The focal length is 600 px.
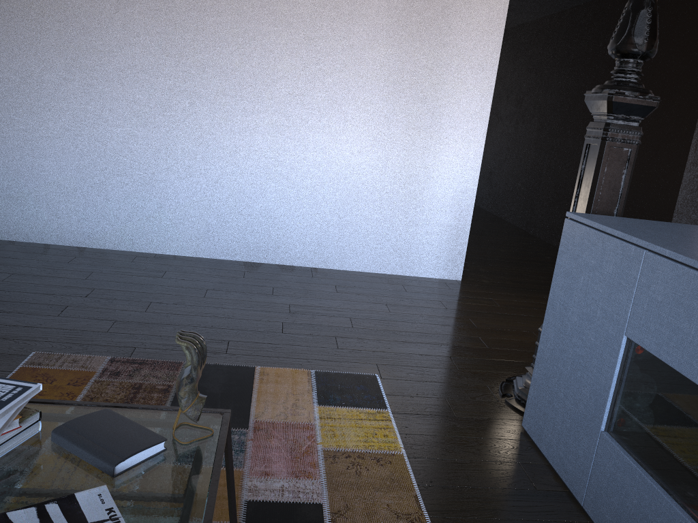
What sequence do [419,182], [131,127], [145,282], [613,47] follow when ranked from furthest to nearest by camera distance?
1. [419,182]
2. [131,127]
3. [145,282]
4. [613,47]

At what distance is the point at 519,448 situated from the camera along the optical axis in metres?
2.15

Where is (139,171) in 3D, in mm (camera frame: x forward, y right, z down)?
(3958, -1373, -613)

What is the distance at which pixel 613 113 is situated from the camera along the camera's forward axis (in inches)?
86.7

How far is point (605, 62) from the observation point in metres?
5.57

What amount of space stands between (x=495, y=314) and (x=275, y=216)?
5.25ft

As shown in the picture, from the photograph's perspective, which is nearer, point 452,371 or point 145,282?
point 452,371

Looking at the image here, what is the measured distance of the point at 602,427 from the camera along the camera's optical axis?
1.77 metres

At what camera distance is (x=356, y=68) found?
3.94 metres

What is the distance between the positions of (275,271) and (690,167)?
10.1ft

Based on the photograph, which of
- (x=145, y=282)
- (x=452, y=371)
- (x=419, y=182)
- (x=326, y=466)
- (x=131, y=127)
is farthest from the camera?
(x=419, y=182)

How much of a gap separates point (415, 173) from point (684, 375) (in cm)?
288

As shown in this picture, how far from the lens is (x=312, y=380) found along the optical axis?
2.47 meters

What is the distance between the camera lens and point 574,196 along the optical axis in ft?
7.88

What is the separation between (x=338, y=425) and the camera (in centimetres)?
214

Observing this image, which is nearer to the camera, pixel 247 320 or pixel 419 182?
pixel 247 320

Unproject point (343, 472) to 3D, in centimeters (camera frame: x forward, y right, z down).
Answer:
(187, -2, 64)

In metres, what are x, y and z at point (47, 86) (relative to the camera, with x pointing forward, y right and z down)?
(3.77, -1.88, -1.12)

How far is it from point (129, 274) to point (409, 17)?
2384mm

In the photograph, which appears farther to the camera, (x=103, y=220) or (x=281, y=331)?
(x=103, y=220)

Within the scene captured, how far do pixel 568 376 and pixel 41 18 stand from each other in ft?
11.8

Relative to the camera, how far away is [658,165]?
4665 mm

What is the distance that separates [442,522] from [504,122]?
702 cm
